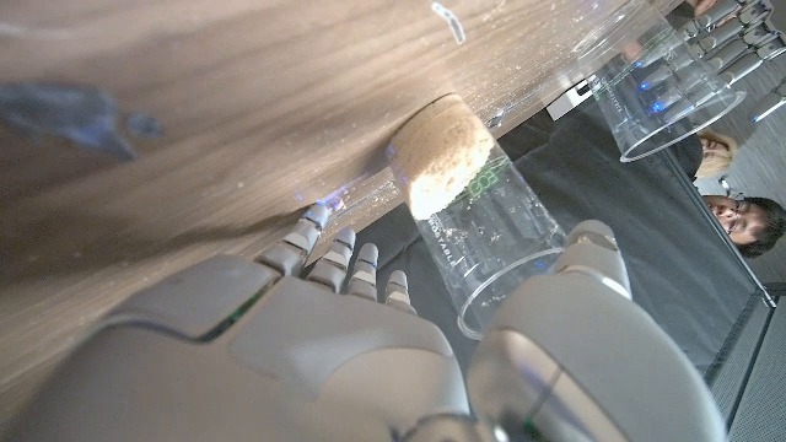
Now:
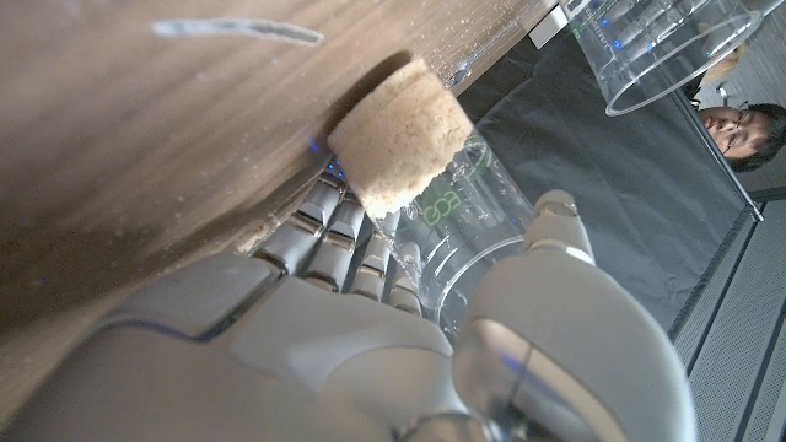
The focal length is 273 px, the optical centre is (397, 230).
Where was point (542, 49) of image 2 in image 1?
[557, 122]
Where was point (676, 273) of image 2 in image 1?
[688, 346]
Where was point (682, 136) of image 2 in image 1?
[687, 213]
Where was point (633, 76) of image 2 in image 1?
[644, 132]
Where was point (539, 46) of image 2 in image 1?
[555, 118]
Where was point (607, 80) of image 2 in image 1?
[622, 133]
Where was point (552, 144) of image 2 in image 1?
[565, 202]
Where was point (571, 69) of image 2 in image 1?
[583, 141]
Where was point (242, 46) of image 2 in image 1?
[443, 32]
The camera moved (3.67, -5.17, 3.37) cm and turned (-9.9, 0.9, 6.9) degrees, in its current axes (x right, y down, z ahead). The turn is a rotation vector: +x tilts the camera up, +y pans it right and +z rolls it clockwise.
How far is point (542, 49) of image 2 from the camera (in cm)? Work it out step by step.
Same point in image 1: (557, 122)
Lens distortion: small, but non-square pixels can throw off triangulation
Depth ≈ 75.5 cm
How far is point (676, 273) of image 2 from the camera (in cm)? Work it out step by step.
Same point in image 1: (688, 346)
Lens distortion: small, but non-square pixels can throw off triangulation
Depth ≈ 81.9 cm
